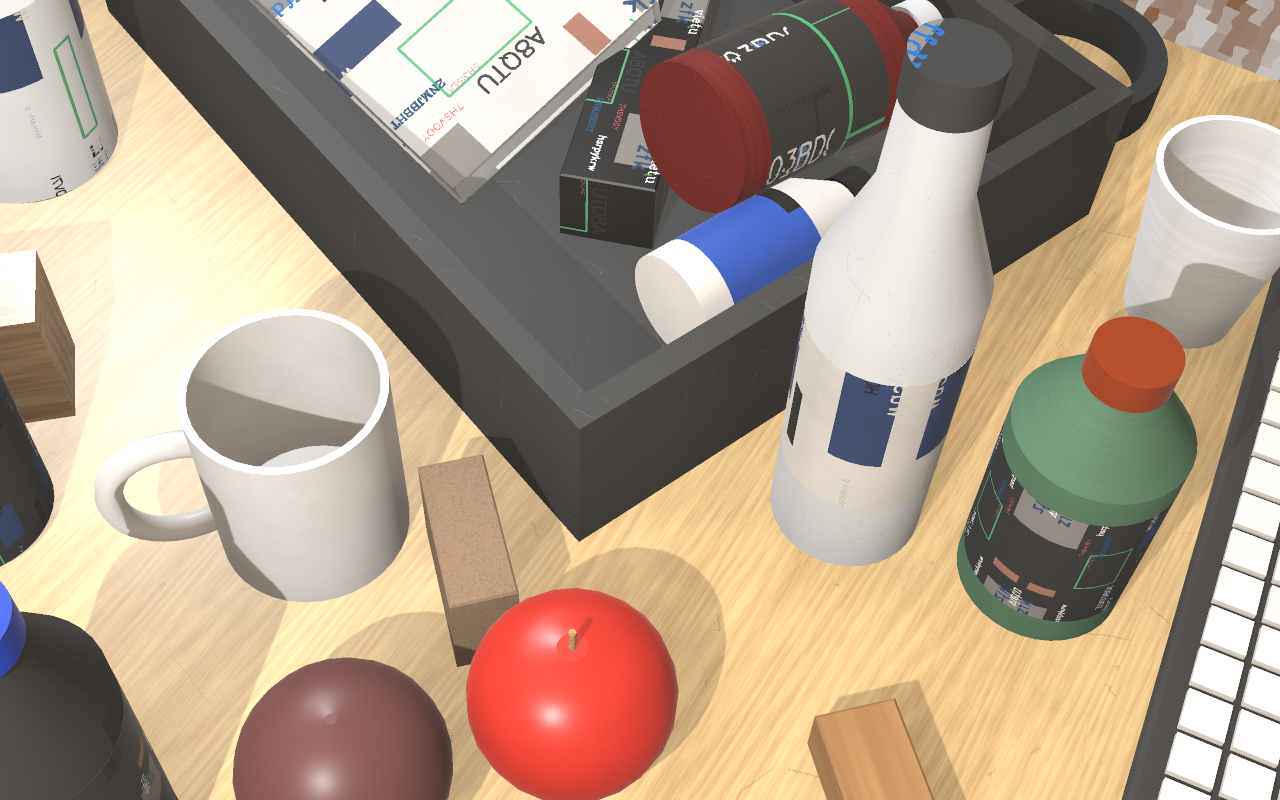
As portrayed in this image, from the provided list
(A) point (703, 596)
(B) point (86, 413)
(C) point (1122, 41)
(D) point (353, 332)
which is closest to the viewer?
(D) point (353, 332)

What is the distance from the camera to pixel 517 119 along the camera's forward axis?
69.7 cm

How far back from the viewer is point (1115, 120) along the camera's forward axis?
67.0 centimetres

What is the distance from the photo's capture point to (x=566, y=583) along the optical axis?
592 mm

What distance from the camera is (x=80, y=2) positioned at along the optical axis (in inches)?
31.11

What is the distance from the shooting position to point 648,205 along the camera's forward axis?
26.50 inches

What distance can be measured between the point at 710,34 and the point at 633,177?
14.7 centimetres

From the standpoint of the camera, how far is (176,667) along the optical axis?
56.5 centimetres

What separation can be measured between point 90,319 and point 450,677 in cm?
23.7

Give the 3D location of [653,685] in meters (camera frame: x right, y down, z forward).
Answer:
(0.004, 0.094, 0.505)

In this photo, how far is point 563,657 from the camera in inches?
19.62

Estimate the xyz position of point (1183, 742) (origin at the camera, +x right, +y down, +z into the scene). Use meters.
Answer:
(0.192, 0.121, 0.542)

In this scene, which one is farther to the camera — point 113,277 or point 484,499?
point 113,277

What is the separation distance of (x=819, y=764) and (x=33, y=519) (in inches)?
12.10

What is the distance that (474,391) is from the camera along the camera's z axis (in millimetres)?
616

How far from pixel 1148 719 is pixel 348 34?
45.9 cm

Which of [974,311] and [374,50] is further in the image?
[374,50]

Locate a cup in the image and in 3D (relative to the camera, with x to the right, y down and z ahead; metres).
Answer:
(1196, 250), at (0.225, -0.060, 0.621)
